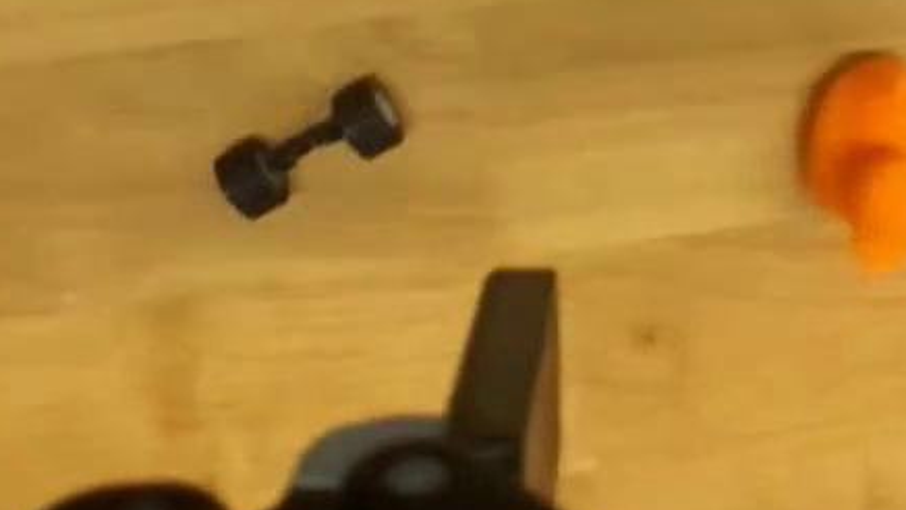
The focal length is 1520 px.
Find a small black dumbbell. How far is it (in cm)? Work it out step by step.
Position in the image: (312, 150)
Edges: (222, 192), (397, 101)
Span in the image = √((397 - 222)² + (192 - 101)²) = 197 px
Physical span ≈ 5.5 cm
Depth = focal length × physical span / span in the image = 1520 × 5.5 / 197 = 42.4 cm
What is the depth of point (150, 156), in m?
0.431
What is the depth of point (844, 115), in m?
0.422
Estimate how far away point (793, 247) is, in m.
0.450
